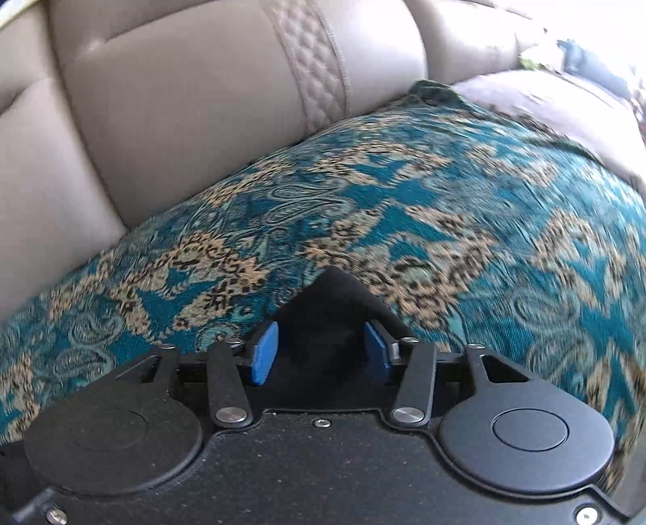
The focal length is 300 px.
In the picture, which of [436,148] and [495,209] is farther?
[436,148]

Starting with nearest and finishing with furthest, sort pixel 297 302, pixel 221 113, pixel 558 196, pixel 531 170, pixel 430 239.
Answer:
pixel 297 302 < pixel 430 239 < pixel 558 196 < pixel 531 170 < pixel 221 113

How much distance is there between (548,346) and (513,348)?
0.029 m

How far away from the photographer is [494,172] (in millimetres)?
271

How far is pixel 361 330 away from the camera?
0.466ft

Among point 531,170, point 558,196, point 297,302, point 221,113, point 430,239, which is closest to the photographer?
point 297,302

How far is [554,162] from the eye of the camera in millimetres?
295

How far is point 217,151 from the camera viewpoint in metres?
0.347

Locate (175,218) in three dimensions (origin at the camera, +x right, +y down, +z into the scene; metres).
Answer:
(-0.151, -0.038, 0.286)

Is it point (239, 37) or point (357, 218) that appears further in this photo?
point (239, 37)

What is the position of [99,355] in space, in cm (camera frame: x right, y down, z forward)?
(-16.3, 7.4, 16.8)

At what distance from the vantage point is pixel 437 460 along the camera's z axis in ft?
0.158

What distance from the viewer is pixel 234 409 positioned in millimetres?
60

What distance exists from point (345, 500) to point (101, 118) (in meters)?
0.395

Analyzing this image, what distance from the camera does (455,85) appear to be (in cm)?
59.5

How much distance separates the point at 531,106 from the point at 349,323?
664 millimetres

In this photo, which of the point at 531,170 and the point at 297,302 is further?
the point at 531,170

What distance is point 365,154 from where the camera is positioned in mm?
311

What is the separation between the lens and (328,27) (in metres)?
0.359

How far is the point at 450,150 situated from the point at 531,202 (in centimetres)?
11.4

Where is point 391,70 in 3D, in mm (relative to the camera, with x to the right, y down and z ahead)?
(127, -333, 459)

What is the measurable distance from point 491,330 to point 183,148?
36.0cm

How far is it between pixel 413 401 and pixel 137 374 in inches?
3.03
